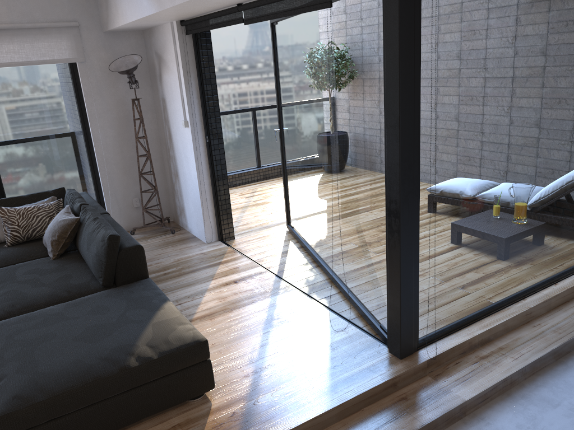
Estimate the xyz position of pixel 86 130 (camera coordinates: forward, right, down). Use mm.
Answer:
(5068, -2049, -938)

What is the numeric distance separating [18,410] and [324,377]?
149 cm

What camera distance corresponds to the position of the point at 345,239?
3515mm

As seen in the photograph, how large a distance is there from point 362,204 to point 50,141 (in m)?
3.44

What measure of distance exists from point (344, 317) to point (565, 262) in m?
1.71

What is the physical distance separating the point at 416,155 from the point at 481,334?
1.27 metres

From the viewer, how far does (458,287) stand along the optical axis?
9.94 ft

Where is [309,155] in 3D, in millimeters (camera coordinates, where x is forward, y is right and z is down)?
(4061, 185, -550)

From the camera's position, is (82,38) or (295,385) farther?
(82,38)

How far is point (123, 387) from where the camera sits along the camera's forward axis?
2.36 meters

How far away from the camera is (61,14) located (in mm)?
4660

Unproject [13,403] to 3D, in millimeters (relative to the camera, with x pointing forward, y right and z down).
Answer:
(2163, -1189, 790)

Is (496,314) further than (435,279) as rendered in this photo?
Yes

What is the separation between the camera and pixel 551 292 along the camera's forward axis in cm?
344

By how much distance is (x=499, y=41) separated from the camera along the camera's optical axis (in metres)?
2.71

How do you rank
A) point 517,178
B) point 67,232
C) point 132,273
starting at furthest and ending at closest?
1. point 67,232
2. point 132,273
3. point 517,178

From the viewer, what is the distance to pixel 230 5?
3406mm

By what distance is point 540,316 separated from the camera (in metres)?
3.35

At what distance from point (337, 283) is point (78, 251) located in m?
2.05

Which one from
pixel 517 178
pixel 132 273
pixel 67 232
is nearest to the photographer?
pixel 517 178

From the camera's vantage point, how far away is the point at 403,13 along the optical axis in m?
2.27

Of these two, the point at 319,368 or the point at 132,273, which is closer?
the point at 319,368

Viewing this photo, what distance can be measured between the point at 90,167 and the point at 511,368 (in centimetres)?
431
